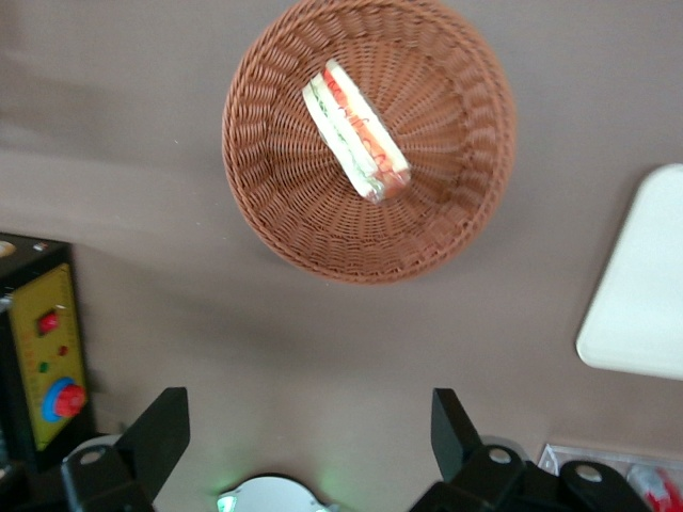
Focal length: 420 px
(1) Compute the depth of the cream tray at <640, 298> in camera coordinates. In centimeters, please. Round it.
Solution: I'd say 51 cm.
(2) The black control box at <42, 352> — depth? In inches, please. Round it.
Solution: The black control box at <42, 352> sits about 20 in away.
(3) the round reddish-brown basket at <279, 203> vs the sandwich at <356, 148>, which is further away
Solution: My answer is the round reddish-brown basket.
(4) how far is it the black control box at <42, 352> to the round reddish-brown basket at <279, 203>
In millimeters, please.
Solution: Straight line: 347 mm.
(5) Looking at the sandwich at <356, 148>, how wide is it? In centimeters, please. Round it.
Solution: Around 5 cm, I'd say.
